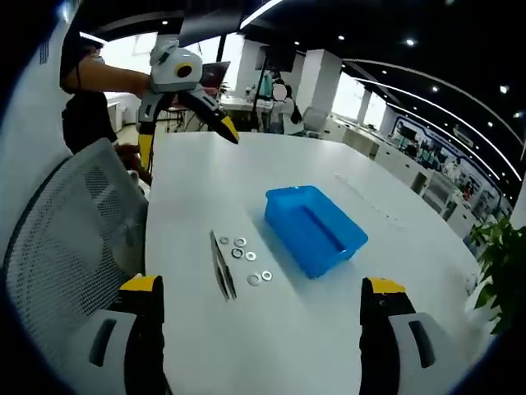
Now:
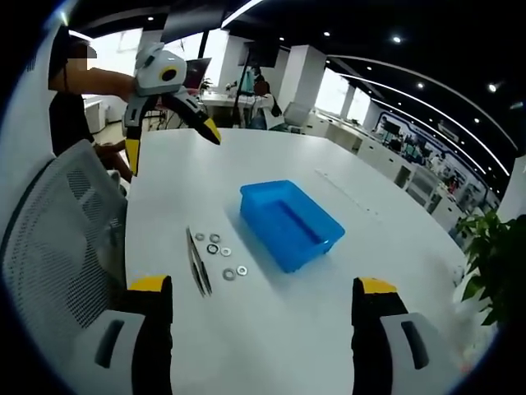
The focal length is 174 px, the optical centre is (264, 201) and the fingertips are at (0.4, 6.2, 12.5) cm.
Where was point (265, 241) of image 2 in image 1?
[290, 246]
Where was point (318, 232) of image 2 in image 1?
[341, 238]
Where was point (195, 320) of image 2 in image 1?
[217, 325]
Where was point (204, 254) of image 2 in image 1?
[228, 258]
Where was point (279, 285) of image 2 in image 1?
[303, 290]
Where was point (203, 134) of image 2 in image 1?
[221, 134]
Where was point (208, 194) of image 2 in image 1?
[231, 198]
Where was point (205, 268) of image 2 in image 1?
[230, 273]
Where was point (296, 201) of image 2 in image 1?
[320, 206]
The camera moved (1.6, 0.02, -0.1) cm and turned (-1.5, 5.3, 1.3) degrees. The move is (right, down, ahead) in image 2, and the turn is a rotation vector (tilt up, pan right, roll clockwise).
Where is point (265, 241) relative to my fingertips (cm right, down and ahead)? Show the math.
Match in image 1: (290, 246)
Lens distortion: small
Corrected for the turn = (290, 246) rotated by (1.5, -5.3, -1.3) degrees = (275, 240)
Parallax in x = 275 - 265 = 10 px
Pixels from centre = 275 - 264 = 11 px
Depth = (focal length * move right - pixels from centre * move ahead) / parallax = (174 * 1.6 - 11 * (-0.1)) / 10 = (278.4 - (-1.1)) / 10 = 279.5 / 10 = 27.9 cm
Right of the camera ~ 0.2 cm
Down from the camera ~ 6.6 cm
From the fingertips = (right, down, depth) - fingertips = (0.2, 6.6, 27.9) - (0.4, 6.2, 12.5) = (-0.2, 0.4, 15.4) cm
Between the fingers? no
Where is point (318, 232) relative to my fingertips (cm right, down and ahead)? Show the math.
Match in image 1: (341, 238)
Lens distortion: small
Corrected for the turn = (341, 238) rotated by (1.5, -5.3, -1.3) degrees = (323, 231)
Parallax in x = 323 - 318 = 5 px, too small to triangulate
Depth by eye ~ 31.9 cm
Right of the camera ~ 10.4 cm
Down from the camera ~ 6.0 cm
From the fingertips = (right, down, depth) - fingertips = (10.4, 6.0, 31.9) - (0.4, 6.2, 12.5) = (10.0, -0.2, 19.4) cm
Between the fingers? no
